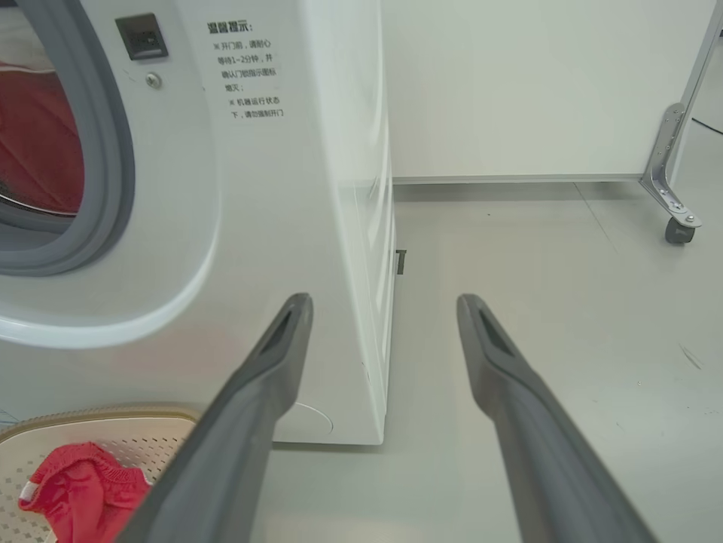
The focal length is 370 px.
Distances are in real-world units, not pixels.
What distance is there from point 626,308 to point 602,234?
212mm

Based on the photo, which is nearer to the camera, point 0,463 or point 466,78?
point 0,463

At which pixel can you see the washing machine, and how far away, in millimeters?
(248, 227), 237 millimeters

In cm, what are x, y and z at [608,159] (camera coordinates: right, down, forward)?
(52.1, -23.6, 76.5)

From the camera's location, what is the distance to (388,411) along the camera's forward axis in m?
0.494

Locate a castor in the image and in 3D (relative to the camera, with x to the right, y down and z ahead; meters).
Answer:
[677,230], at (0.603, -0.078, 0.685)

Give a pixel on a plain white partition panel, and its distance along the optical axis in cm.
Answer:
(528, 84), 68.5 cm

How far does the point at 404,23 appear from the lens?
644 mm

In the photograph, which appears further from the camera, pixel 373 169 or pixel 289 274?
pixel 373 169

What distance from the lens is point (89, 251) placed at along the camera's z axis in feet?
0.927

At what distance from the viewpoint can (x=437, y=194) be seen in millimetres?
923

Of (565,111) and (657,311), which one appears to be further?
(565,111)

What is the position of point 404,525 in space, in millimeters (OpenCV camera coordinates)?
(45, 270, 392)

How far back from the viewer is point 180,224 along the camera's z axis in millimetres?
262

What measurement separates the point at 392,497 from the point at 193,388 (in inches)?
9.76

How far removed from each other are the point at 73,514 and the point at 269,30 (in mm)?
451

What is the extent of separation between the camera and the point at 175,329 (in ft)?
1.024

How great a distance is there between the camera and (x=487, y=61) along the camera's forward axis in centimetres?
66.9

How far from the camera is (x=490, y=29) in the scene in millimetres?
633

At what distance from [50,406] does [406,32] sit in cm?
77.3
